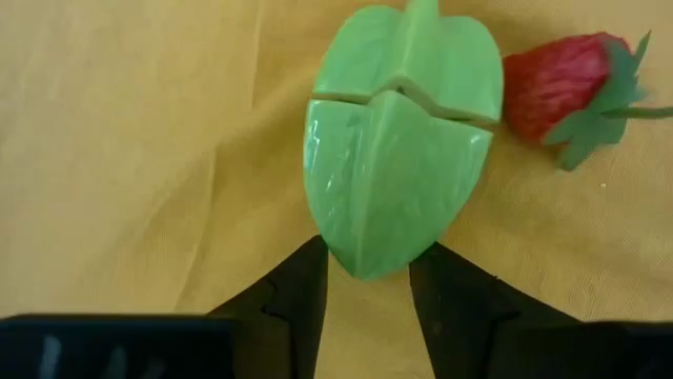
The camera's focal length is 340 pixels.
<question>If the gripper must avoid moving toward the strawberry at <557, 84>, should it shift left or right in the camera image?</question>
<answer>left</answer>
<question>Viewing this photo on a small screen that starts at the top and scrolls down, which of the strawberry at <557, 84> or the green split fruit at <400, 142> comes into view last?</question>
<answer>the green split fruit</answer>
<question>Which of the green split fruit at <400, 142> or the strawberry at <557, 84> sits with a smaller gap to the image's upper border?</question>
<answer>the strawberry</answer>
